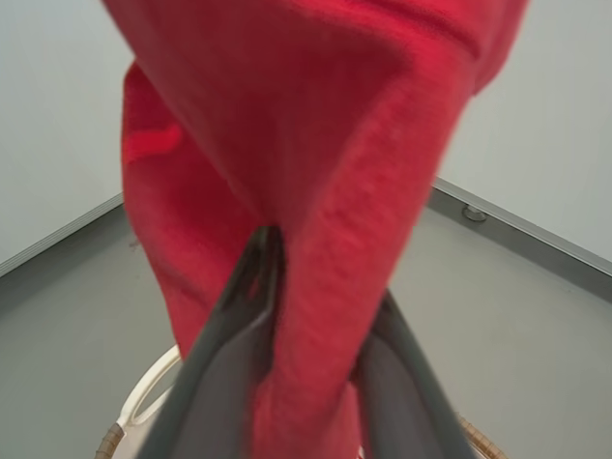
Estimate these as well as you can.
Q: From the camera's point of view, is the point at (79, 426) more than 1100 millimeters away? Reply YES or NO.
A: NO
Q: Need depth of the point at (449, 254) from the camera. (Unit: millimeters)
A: ~717 millimeters
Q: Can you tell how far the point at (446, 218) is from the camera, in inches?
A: ~30.5 inches
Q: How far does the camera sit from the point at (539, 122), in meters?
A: ~0.553 meters
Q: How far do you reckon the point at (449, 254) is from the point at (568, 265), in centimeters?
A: ~15.5 centimeters
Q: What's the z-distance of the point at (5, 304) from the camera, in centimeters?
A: ~61.1 centimeters
